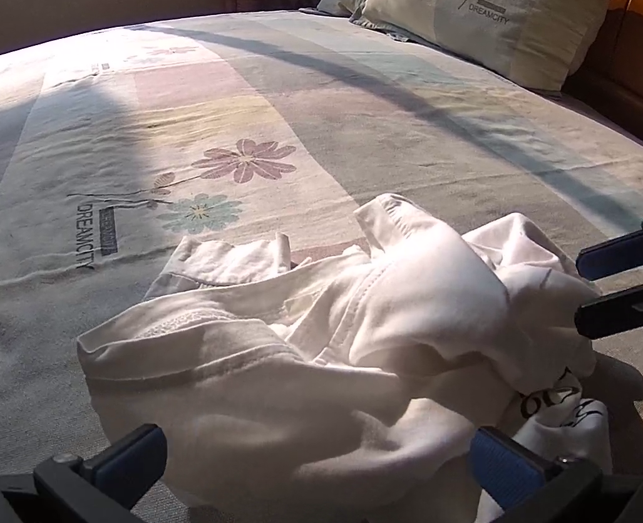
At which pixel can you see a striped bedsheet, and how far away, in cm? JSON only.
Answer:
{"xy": [137, 159], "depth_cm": 47.2}

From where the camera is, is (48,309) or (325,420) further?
(48,309)

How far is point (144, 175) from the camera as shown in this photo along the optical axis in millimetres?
446

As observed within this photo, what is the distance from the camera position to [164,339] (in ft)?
0.58

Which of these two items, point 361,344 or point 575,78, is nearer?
point 361,344

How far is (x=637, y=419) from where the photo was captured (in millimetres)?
258

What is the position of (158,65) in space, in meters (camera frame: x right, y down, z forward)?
(-0.301, -0.376, 0.786)

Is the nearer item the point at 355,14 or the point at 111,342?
the point at 111,342

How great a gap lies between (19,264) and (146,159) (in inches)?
7.78

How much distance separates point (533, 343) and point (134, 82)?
0.73 m

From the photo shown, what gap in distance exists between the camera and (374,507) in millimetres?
167

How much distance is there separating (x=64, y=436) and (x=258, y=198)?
0.27 meters

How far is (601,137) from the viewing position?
27.36 inches

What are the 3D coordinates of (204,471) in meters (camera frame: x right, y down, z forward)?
(-0.046, 0.081, 0.164)

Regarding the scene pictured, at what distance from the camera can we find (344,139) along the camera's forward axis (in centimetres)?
53.3

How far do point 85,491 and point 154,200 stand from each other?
1.201ft

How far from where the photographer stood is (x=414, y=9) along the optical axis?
1030mm

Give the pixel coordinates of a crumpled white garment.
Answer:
[324, 361]

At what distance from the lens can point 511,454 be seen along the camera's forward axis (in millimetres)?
107
